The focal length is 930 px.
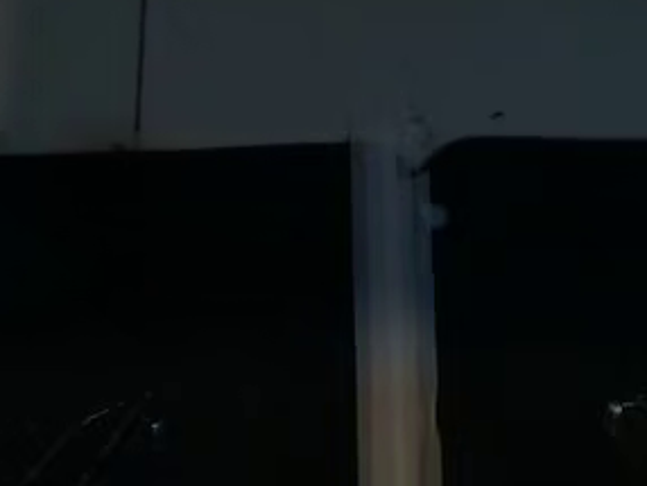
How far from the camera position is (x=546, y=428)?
2.132 feet

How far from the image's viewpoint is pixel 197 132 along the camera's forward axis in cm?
73.0

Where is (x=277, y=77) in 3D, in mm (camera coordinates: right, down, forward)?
(-36, -129, 731)

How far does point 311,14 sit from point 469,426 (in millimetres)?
344

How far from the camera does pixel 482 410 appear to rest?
658 mm

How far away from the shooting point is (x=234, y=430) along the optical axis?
2.210ft

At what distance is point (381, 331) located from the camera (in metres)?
0.678

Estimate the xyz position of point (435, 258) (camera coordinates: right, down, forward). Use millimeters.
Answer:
(83, 13, 684)

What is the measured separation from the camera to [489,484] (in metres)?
0.647

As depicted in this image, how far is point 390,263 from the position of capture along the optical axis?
68.8 cm

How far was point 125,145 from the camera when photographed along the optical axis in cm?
73.5

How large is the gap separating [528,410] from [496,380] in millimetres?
30

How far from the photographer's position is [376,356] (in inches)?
26.53

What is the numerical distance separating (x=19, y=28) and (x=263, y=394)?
372 millimetres

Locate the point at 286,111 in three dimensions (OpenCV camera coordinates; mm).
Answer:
(-29, -101, 724)

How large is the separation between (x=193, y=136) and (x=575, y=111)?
0.293 metres

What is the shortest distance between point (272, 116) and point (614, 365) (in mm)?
317

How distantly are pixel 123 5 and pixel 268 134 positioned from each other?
6.68 inches
